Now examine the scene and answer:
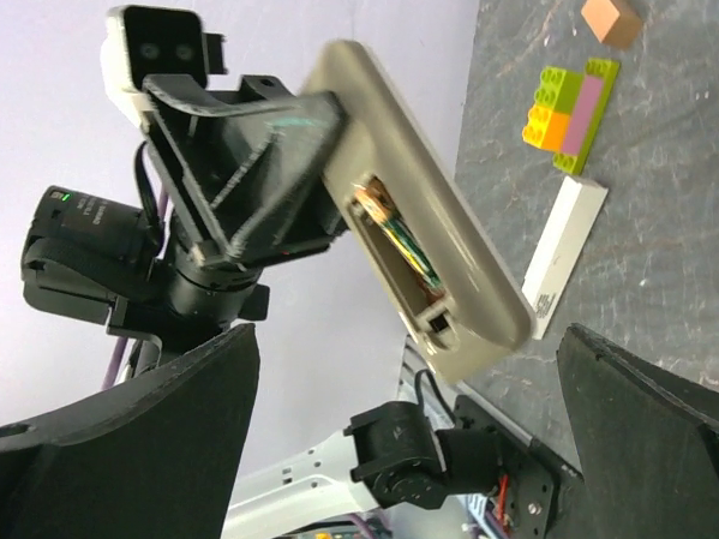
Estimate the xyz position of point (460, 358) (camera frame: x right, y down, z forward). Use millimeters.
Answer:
(35, 30, 175)

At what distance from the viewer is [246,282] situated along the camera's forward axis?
12.19 inches

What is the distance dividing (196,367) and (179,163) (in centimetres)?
16.8

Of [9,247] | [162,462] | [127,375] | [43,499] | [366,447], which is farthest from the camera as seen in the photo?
[9,247]

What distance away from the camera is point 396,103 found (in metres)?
0.187

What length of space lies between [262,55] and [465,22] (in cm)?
29.8

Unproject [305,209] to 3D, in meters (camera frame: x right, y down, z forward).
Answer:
(-0.025, -0.029, 0.253)

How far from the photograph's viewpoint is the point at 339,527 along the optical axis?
2.686 feet

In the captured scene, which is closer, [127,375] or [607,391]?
[607,391]

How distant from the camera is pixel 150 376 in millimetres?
107

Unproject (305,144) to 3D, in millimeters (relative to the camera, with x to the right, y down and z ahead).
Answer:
(-20, -46, 197)

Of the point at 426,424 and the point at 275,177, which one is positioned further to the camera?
the point at 426,424

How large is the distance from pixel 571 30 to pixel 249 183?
395mm

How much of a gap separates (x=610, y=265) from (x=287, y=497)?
33.3cm

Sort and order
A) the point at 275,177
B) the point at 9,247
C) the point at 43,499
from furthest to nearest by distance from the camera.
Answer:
the point at 9,247
the point at 275,177
the point at 43,499

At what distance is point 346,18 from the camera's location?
0.717 metres

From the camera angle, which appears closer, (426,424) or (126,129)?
(426,424)

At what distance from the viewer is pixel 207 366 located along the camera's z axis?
115mm

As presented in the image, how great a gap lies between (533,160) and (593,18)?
0.143 m

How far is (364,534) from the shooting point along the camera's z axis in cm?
79.1

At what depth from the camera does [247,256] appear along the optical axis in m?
0.232

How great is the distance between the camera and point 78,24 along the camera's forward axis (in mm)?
651

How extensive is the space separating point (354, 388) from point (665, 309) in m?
0.541
